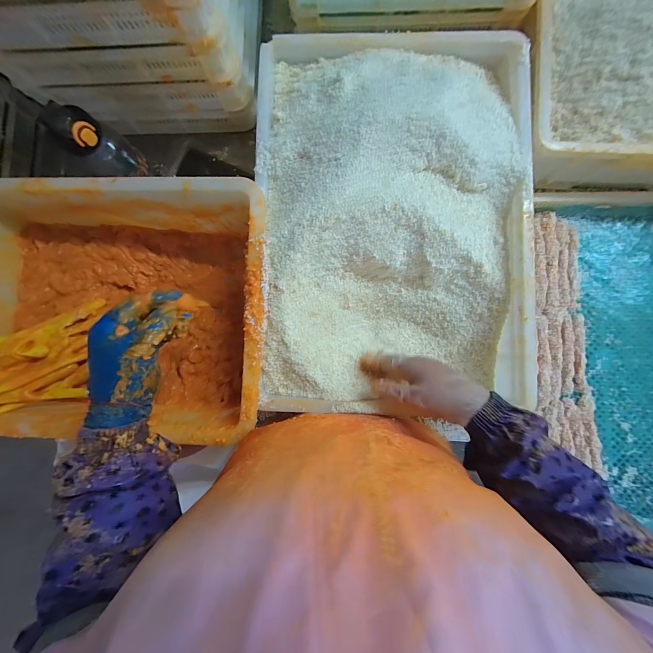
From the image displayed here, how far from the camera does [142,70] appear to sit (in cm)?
49.6

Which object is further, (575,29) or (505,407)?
(575,29)

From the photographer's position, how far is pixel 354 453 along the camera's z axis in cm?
27.9

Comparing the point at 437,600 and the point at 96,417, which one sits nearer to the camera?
the point at 437,600

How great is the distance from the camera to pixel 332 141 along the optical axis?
427mm

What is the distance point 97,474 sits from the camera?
0.907 feet

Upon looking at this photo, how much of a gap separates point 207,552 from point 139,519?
14.1 cm

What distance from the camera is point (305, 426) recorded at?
346 millimetres

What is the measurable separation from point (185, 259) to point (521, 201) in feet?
1.993

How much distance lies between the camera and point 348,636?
0.501 ft

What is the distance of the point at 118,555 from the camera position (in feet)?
0.939

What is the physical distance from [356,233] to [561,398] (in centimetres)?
47.3

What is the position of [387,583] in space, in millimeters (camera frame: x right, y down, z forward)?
(36, 152, 172)

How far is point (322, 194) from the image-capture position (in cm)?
42.6

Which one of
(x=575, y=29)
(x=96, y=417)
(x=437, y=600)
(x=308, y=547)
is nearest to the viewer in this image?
(x=437, y=600)

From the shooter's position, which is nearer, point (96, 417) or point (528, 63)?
point (96, 417)

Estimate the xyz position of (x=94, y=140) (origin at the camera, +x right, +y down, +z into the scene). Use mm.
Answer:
(-384, -308, 483)

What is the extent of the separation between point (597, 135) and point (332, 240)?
0.472 m

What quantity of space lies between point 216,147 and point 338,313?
0.470 m

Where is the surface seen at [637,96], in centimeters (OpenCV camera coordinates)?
(48.6, -35.9, 45.4)

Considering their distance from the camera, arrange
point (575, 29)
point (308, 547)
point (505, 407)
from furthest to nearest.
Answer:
point (575, 29), point (505, 407), point (308, 547)

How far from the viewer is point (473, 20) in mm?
543

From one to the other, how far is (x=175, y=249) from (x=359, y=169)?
0.398 metres
